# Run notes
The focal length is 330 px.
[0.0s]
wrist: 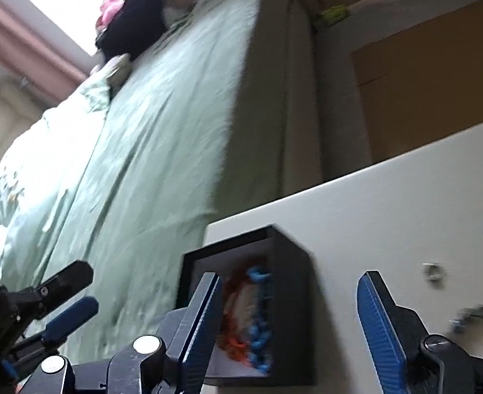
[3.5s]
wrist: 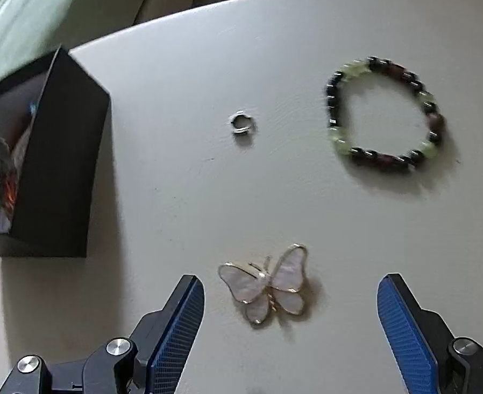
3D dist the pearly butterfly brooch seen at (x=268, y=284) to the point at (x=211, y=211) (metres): 0.044
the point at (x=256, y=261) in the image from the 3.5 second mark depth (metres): 0.147
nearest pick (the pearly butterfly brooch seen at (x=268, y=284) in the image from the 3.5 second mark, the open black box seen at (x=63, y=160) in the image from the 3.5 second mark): pearly butterfly brooch
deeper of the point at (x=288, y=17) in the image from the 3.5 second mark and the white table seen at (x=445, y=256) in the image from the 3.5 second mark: point at (x=288, y=17) in the image from the 3.5 second mark
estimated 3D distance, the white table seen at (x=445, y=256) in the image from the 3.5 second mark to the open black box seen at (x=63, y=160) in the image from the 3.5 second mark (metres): 0.198
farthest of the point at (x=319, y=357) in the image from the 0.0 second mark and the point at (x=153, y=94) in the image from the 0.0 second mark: point at (x=153, y=94) in the image from the 0.0 second mark
